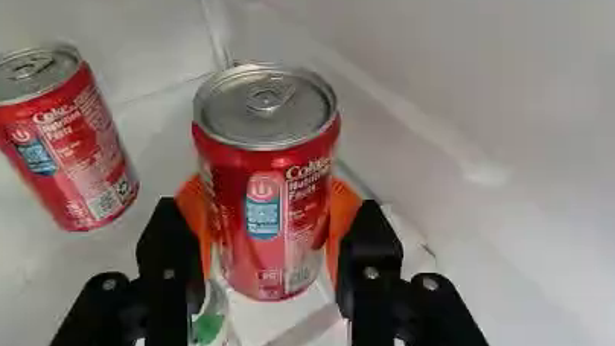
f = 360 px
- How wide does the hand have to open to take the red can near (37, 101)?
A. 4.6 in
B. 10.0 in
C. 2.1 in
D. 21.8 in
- C.
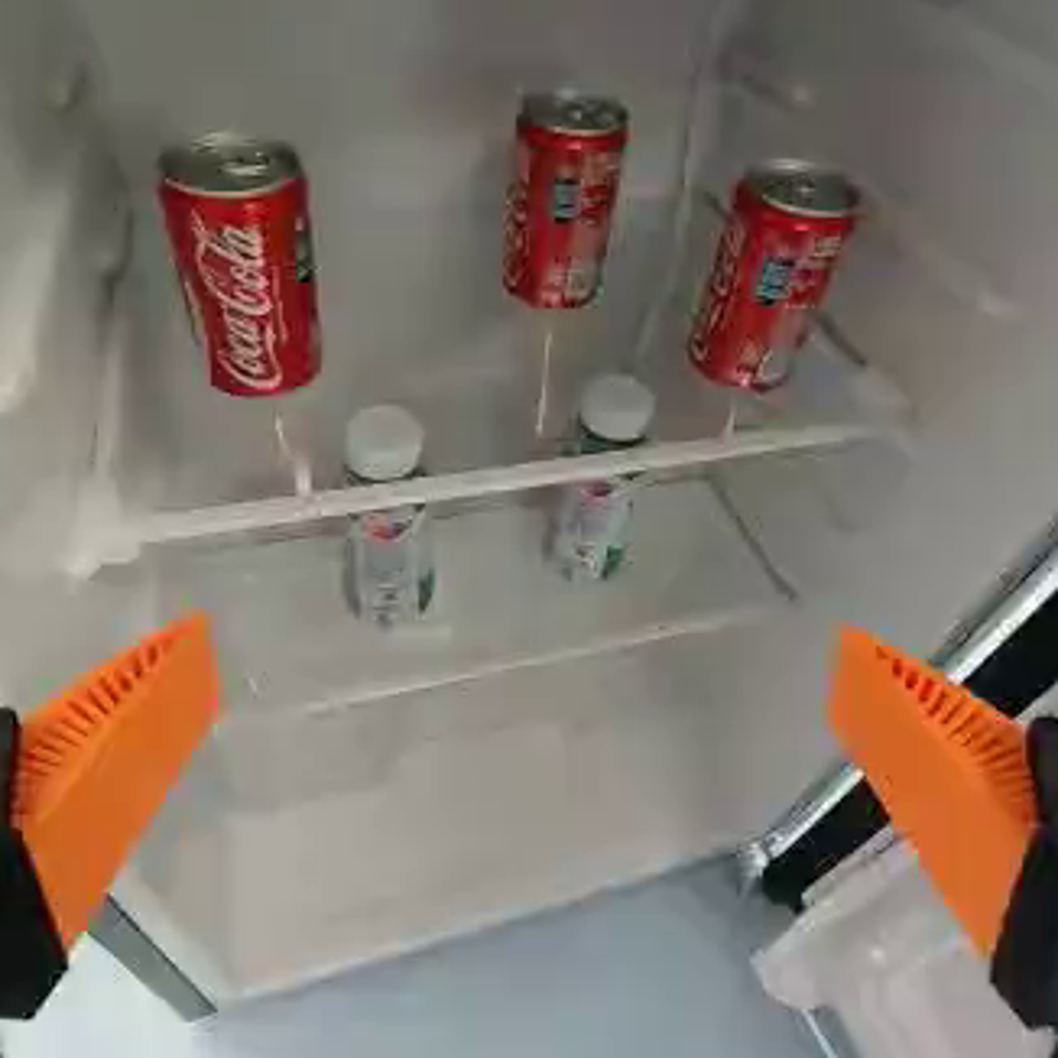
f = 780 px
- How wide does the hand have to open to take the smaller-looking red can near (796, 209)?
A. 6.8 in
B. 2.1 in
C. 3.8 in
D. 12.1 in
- B.
